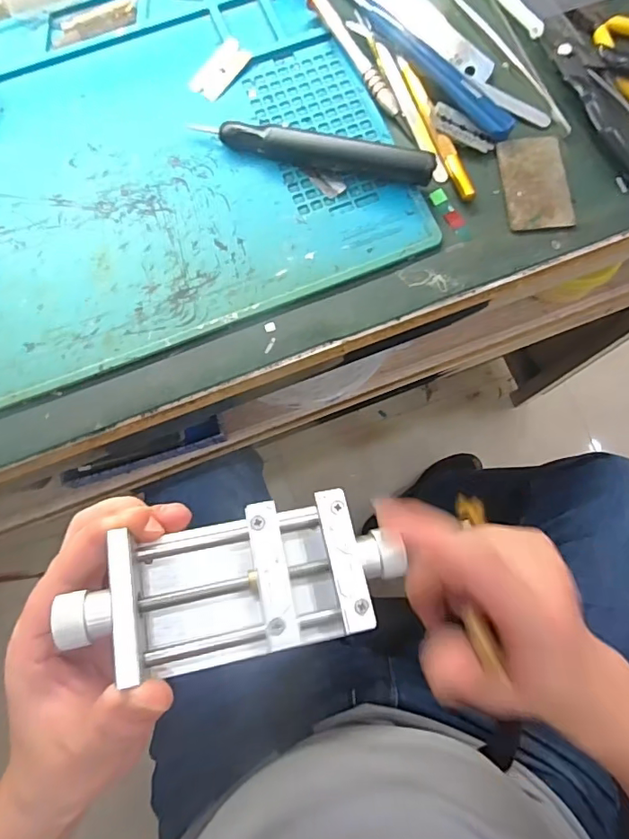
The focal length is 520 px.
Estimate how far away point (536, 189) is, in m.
0.300
